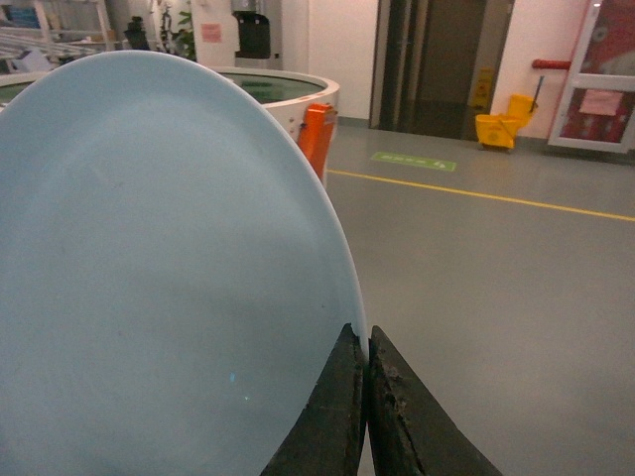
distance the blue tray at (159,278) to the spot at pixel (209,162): 4.5 cm.
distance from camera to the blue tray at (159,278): 14.0 cm.
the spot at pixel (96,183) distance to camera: 14.8 cm.
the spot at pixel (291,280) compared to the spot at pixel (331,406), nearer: The spot at pixel (331,406).
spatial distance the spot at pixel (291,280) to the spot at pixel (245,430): 5.3 cm.
